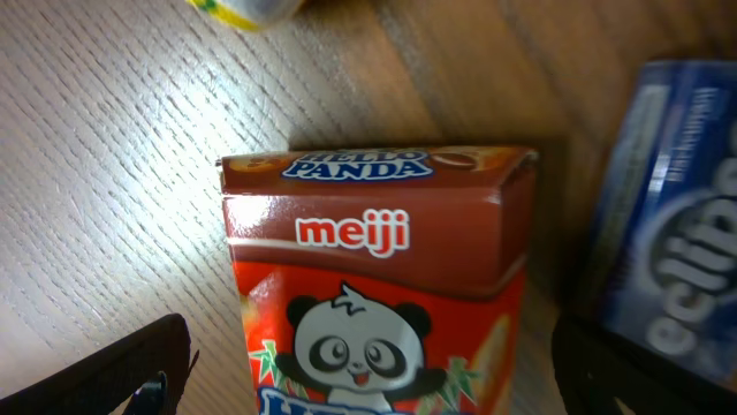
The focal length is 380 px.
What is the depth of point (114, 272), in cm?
14.3
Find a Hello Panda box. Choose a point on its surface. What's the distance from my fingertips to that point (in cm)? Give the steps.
Where the fingertips would meet: at (364, 343), depth ≈ 9.5 cm
Hello Panda box: at (377, 234), depth ≈ 7.5 cm
Forward = object depth − fingertip depth = 7.5 − 9.5 = -2.0 cm
Right of the fingertips ≈ 0.3 cm
Down from the fingertips ≈ -2.9 cm
Distance = √(forward² + right² + down²) = √((-2.0)² + 0.3² + (-2.9)²) = 3.5 cm
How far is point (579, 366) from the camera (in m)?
0.08
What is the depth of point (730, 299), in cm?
8.9
